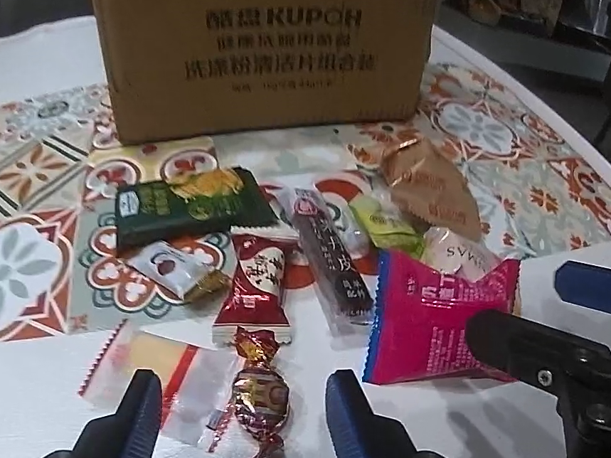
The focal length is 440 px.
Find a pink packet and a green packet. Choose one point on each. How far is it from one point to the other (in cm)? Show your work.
Pink packet: at (424, 307), depth ≈ 16.8 cm
Green packet: at (210, 201), depth ≈ 24.1 cm
Difference in the image plane ≈ 10.6 cm
Depth difference = 24.1 − 16.8 = 7.3 cm
Distance = √(difference in the image plane² + depth difference²) = √(10.6² + 7.3²) = 12.9 cm
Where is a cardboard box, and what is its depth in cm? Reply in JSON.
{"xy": [230, 25], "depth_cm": 24.1}
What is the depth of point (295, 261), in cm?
22.7
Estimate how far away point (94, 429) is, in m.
0.091
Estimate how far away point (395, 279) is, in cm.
17.5
